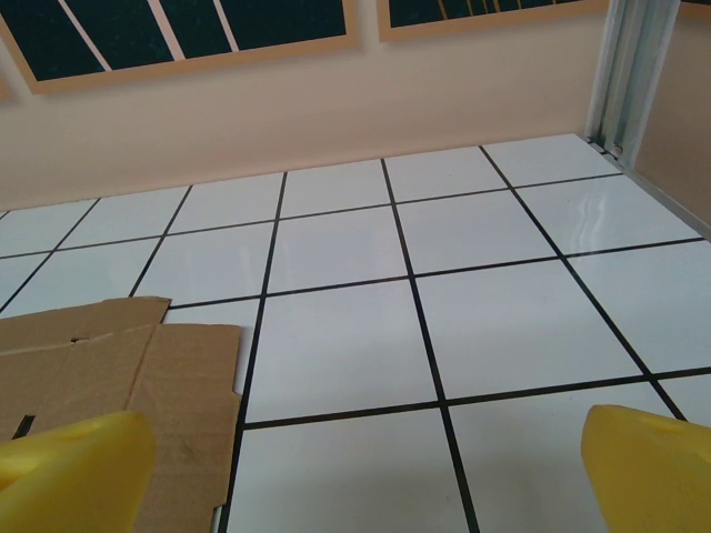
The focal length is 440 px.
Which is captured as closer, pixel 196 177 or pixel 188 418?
pixel 188 418

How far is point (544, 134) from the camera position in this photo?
1.574 feet

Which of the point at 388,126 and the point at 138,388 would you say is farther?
the point at 388,126

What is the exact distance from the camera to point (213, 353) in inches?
10.08

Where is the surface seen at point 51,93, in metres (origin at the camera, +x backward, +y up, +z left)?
(-0.434, 0.177, 0.303)

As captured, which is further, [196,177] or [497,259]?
[196,177]

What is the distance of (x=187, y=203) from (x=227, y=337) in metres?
0.21

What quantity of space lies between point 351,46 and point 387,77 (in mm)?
46

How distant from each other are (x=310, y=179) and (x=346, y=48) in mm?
131

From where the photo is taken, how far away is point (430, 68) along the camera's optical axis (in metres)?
0.44

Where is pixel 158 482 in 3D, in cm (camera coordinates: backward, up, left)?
(-19.4, -9.4, 8.8)

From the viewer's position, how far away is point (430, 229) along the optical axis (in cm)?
33.3

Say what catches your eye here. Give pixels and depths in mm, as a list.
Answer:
- paper box (112, 368): 257 mm

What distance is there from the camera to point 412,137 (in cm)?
47.4

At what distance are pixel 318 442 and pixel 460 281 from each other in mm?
136

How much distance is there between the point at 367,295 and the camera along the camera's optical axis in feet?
0.92

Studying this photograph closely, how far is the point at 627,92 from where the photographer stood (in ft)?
1.41

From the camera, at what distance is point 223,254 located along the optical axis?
34.1 cm
